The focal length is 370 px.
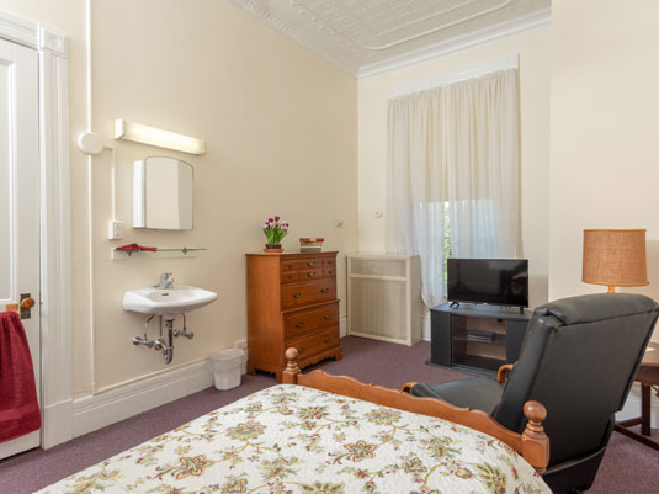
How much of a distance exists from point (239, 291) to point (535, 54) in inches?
153

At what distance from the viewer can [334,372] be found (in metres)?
3.57

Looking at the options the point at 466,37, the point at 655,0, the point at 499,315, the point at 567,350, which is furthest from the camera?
the point at 466,37

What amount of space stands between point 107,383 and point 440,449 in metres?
2.44

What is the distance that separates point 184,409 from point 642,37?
165 inches

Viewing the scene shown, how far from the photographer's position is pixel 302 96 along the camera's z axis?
13.9 ft

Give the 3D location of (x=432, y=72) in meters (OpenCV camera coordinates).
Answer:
(1.27, -2.14, 4.51)

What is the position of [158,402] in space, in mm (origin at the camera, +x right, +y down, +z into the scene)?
(-1301, 1184, 2907)

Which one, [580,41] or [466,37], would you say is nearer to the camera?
[580,41]

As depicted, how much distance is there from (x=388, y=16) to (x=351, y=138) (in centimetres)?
156

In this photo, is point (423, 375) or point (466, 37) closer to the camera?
point (423, 375)

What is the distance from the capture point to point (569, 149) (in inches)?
108

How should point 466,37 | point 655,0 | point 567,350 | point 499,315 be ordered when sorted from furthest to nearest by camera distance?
point 466,37 > point 499,315 > point 655,0 > point 567,350

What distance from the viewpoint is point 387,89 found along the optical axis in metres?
4.88

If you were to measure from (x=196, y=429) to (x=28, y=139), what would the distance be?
82.9 inches

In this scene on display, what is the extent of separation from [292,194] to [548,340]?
3227mm

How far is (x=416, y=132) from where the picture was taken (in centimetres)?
456

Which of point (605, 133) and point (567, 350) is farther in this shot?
point (605, 133)

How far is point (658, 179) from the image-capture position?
243 cm

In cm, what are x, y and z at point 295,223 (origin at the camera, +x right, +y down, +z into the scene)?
(-38, -26, 416)

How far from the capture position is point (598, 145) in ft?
8.64

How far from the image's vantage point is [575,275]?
2709mm

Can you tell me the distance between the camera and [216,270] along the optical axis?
3352 mm
